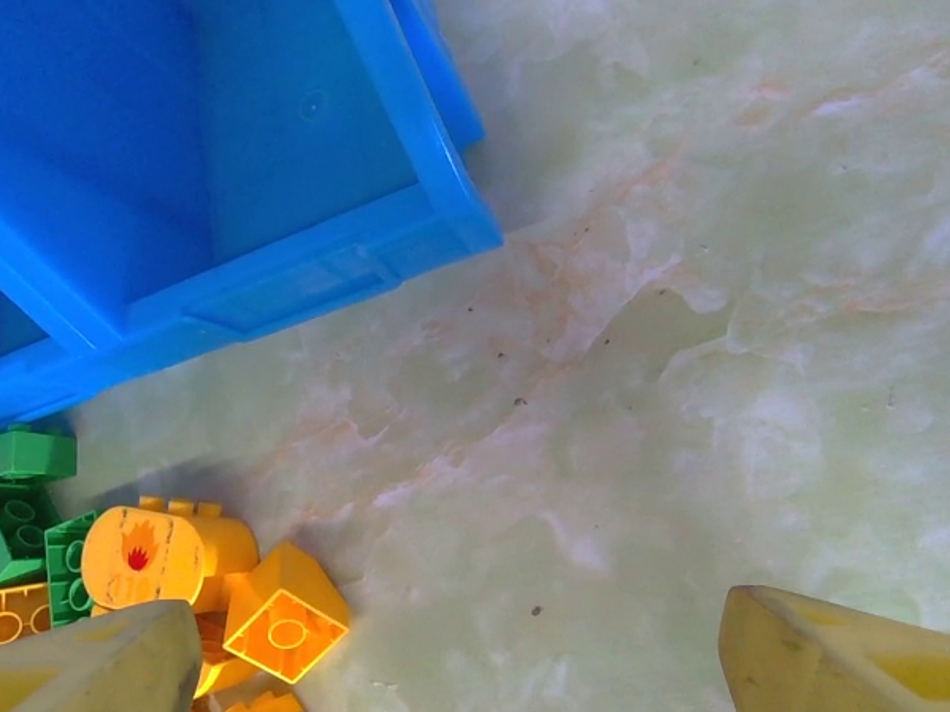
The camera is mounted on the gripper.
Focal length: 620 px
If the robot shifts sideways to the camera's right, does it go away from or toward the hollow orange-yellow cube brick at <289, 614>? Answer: away from
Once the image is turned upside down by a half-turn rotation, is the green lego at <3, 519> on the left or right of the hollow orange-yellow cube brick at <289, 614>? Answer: right
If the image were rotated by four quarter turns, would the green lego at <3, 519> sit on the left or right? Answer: left
